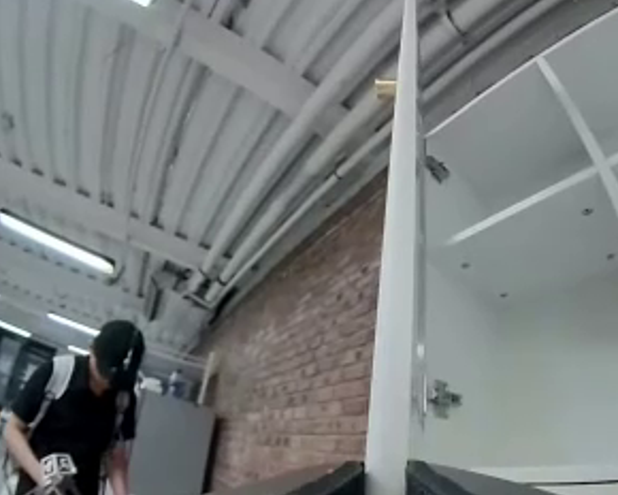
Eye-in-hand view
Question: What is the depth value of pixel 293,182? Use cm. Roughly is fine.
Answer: 165 cm

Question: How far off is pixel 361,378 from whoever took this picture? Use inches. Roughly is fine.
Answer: 37 in

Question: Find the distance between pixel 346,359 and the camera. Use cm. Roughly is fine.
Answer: 107 cm

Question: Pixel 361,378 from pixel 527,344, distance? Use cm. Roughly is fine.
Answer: 60 cm

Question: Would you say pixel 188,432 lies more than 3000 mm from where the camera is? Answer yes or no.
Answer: no

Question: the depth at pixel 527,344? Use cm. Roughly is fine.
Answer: 46 cm

